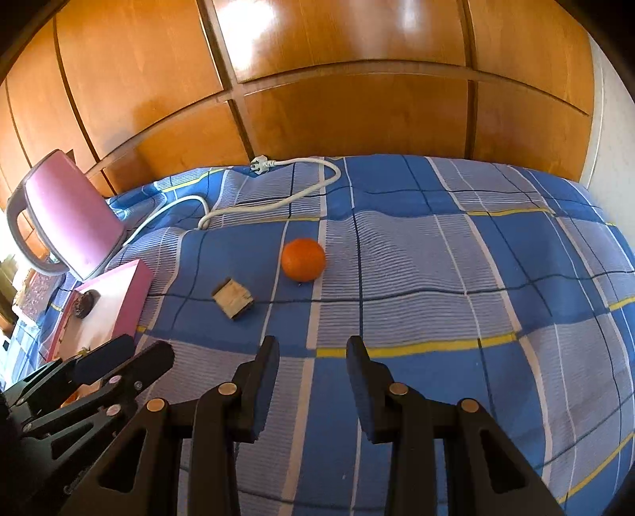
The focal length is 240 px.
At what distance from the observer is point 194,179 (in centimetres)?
40.1

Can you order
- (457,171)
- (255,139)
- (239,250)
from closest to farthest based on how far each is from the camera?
(239,250), (457,171), (255,139)

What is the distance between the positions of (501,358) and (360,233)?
177 mm

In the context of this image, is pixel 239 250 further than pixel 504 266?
Yes

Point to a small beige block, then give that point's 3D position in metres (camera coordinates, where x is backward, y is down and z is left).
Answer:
[233, 299], at (-0.194, 0.018, 0.065)

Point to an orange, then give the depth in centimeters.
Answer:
(304, 259), 20.4 centimeters

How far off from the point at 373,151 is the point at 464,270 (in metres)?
0.271

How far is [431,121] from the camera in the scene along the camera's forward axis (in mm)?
306

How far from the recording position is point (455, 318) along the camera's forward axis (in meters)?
0.166

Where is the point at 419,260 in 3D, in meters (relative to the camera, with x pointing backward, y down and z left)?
(-0.211, -0.015, -0.099)

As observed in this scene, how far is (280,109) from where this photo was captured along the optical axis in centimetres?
32.1

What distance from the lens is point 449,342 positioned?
15.5 cm

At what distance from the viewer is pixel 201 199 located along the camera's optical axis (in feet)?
1.200

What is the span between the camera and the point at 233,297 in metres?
0.194

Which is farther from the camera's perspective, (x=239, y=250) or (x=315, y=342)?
(x=239, y=250)

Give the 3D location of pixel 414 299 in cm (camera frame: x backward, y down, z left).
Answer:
(-18.6, 1.8, -8.4)

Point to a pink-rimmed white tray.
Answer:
[119,294]

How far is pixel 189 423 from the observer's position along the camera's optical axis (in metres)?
0.061

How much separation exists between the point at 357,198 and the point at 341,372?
198 millimetres

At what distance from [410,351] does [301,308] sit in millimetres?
95

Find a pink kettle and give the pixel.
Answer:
(68,214)
